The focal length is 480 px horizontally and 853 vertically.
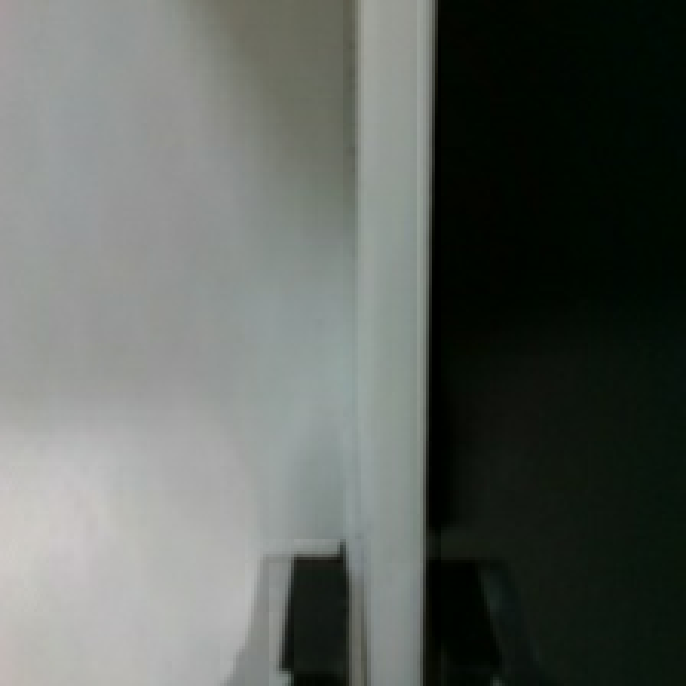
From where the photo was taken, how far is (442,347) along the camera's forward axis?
69 mm

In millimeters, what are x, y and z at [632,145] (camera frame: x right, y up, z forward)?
(47, 18, 81)

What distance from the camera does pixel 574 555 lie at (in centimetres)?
7.9

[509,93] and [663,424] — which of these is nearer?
[509,93]

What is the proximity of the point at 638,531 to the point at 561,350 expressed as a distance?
38mm

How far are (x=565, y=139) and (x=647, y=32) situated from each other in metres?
0.019

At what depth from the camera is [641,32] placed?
0.253ft

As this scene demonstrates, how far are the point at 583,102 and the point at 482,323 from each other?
2.9 cm

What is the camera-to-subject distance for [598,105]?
3.11 inches

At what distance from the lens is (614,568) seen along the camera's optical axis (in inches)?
3.46

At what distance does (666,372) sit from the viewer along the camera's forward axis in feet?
0.294

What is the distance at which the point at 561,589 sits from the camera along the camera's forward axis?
0.080 metres

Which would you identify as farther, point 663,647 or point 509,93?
point 663,647

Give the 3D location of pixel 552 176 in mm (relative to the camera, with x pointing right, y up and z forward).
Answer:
(28, 12, 66)

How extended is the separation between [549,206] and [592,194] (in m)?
0.015

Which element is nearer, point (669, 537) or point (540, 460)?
point (540, 460)

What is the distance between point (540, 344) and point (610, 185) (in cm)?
2.3

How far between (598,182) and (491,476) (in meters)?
0.032

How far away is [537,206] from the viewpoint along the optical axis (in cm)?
6.6

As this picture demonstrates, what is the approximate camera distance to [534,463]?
7.5cm

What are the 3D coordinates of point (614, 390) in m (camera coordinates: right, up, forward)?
(0.045, -0.005, 0.083)
